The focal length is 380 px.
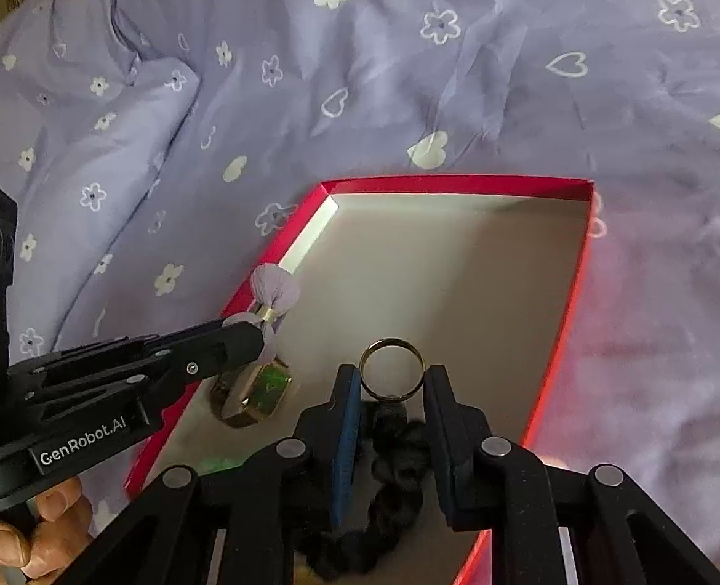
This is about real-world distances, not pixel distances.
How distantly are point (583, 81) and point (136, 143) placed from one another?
61.7cm

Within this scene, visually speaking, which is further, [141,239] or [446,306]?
[141,239]

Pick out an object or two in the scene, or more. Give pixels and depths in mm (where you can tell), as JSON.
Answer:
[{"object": "gold ring", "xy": [393, 368]}, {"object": "black scrunchie", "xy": [381, 478], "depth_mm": 142}]

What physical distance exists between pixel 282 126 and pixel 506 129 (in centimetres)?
27.2

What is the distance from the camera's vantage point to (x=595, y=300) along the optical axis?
159mm

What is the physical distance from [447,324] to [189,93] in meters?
0.620

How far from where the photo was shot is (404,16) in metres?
0.321

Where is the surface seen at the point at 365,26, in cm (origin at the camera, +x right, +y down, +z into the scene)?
(0.0, -28.8, 34.0)

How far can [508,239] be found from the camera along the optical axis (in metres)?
0.203

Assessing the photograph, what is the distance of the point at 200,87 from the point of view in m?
0.558

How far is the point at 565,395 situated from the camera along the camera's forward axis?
14.2 cm

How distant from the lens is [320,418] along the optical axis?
0.096 m

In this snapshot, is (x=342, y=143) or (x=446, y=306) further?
(x=342, y=143)

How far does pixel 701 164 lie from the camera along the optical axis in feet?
0.479

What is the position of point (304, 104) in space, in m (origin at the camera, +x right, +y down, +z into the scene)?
(-0.068, -0.219, 0.403)

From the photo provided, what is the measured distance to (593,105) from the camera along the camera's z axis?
20.8cm

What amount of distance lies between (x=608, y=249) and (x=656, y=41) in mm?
224

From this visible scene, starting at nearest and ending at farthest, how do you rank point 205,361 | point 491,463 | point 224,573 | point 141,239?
point 224,573 < point 491,463 < point 205,361 < point 141,239
